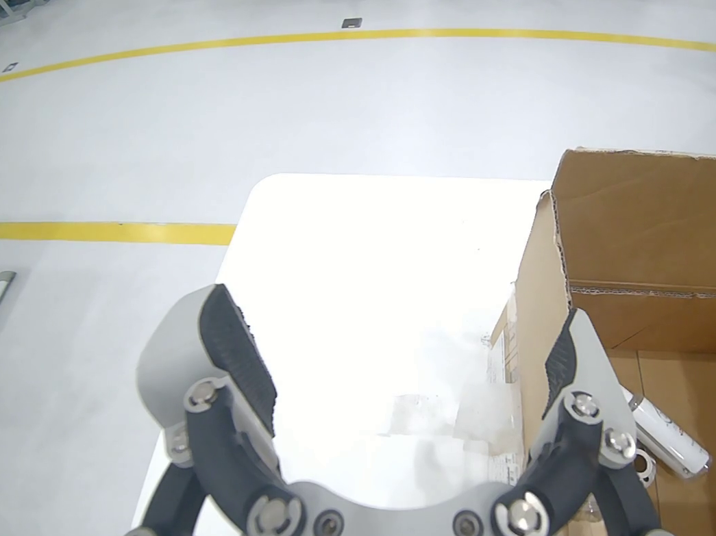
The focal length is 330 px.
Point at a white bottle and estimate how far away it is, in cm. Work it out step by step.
Pixel: (669, 435)
Edge pixels: (646, 449), (671, 421)
Size in the image = sqrt((671 - 646)^2 + (449 - 421)^2) = 38 px
Actual size ≈ 4.0 cm
Depth = focal length * actual size / size in the image = 330 * 4.0 / 38 = 34.7 cm
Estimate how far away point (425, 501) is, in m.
0.36
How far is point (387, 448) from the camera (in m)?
0.38
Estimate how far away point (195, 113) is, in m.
1.66
